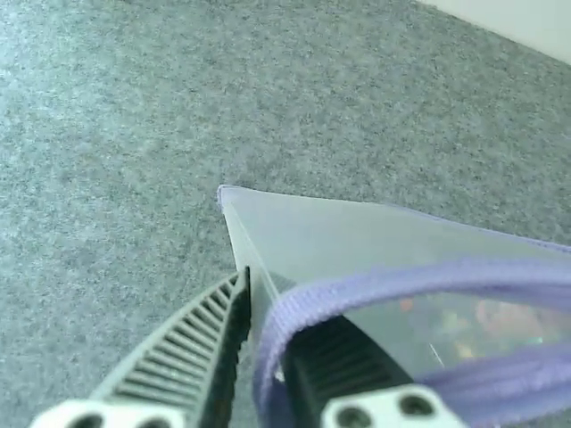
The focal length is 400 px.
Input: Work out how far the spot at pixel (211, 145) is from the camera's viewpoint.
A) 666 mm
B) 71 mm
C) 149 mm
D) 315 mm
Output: D) 315 mm
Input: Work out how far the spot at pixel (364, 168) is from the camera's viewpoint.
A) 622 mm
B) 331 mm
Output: B) 331 mm
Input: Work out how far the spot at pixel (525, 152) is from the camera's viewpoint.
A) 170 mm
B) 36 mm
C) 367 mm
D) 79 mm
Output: C) 367 mm
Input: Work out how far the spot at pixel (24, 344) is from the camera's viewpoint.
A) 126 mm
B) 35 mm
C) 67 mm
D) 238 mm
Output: D) 238 mm
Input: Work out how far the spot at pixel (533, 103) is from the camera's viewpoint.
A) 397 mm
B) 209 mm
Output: A) 397 mm
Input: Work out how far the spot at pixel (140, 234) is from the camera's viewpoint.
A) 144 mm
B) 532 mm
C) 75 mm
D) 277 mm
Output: D) 277 mm
